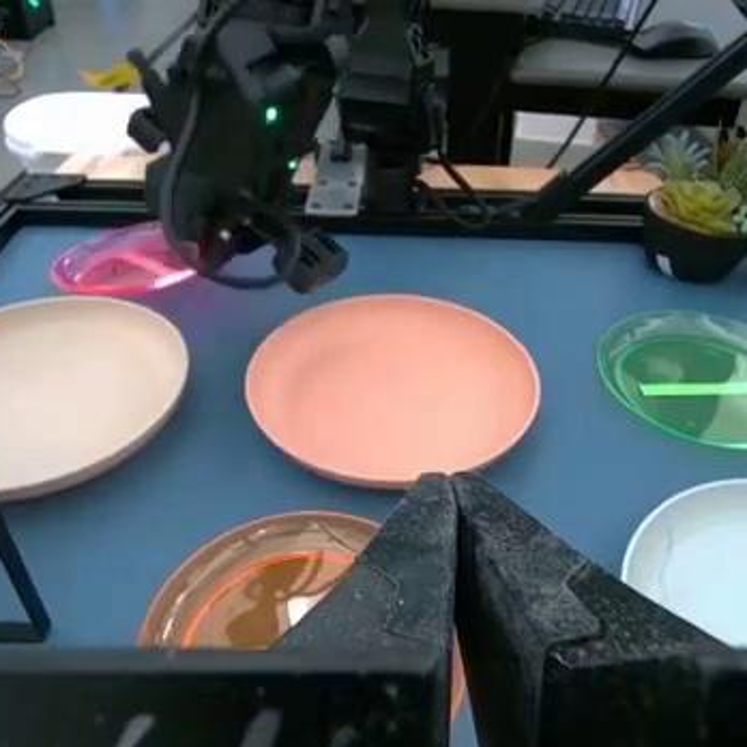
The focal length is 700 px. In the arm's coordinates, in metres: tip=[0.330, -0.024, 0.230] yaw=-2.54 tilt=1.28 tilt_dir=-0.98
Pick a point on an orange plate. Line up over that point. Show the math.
Orange plate: at (260, 576)
Where the gripper would land: below the picture
Error right in the picture ≈ -0.076 m
Error up in the picture ≈ 0.164 m
Picture right, in the arm's axes = (cos(yaw), sin(yaw)) = (cos(-2.54), sin(-2.54)) = (-0.824, -0.566)
Picture up, in the arm's axes = (-sin(yaw), cos(yaw)) = (0.566, -0.824)
Move = error right × picture right + error up × picture up = -0.076 × (-0.824, -0.566) + 0.164 × (0.566, -0.824) = (0.155, -0.092) m
Goal = tip + move = (0.330, -0.024) + (0.155, -0.092) = (0.485, -0.116) m
Length of the move = √(0.155² + (-0.092)²) = 0.180 m
Lined up before moving (within 0.02 m)? 0.180 ≥ 0.02, so no
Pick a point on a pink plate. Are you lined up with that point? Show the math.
Pink plate: at (393, 378)
Where the gripper would land: below the picture
Error right in the picture ≈ -0.005 m
Error up in the picture ≈ 0.331 m
Picture right, in the arm's axes = (cos(yaw), sin(yaw)) = (cos(-2.54), sin(-2.54)) = (-0.824, -0.566)
Picture up, in the arm's axes = (-sin(yaw), cos(yaw)) = (0.566, -0.824)
Move = error right × picture right + error up × picture up = -0.005 × (-0.824, -0.566) + 0.331 × (0.566, -0.824) = (0.191, -0.270) m
Goal = tip + move = (0.330, -0.024) + (0.191, -0.270) = (0.521, -0.294) m
Length of the move = √(0.191² + (-0.270)²) = 0.331 m
Lined up (within 0.02 m)? 0.331 ≥ 0.02, so no
